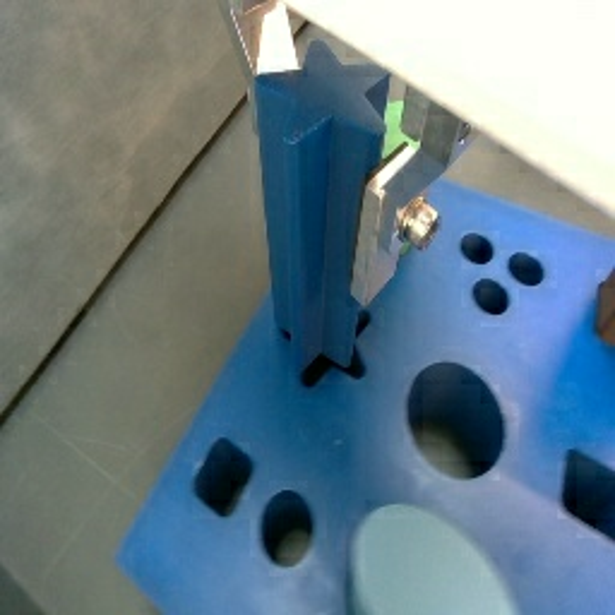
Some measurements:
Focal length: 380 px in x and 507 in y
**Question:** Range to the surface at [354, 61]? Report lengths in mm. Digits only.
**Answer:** 422

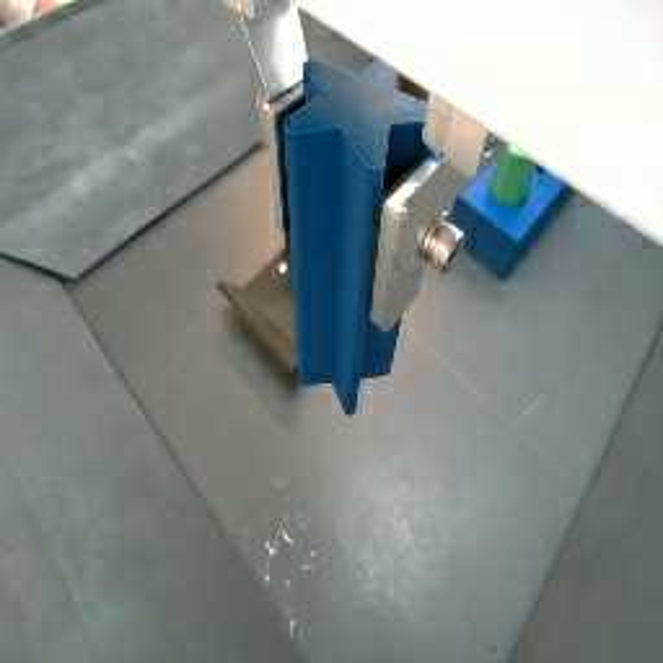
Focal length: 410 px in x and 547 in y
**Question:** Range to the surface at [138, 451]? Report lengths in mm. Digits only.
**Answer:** 361

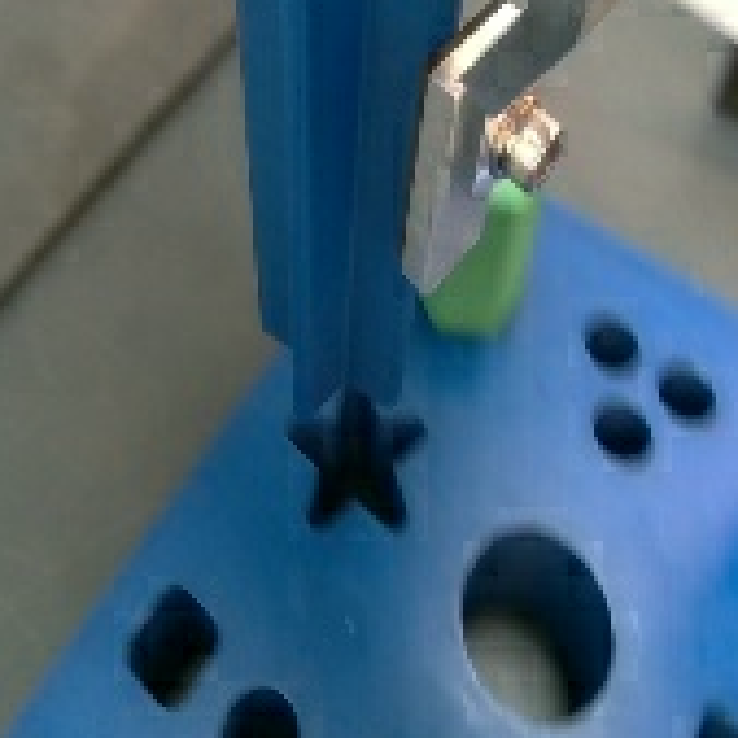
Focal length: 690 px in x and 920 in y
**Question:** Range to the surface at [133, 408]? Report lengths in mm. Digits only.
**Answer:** 292

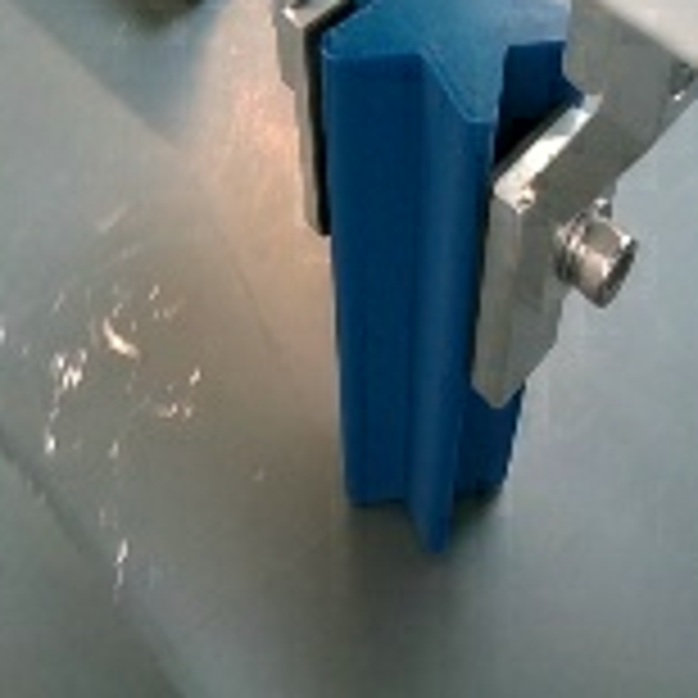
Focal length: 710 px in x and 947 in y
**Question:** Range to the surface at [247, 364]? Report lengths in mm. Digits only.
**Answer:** 209

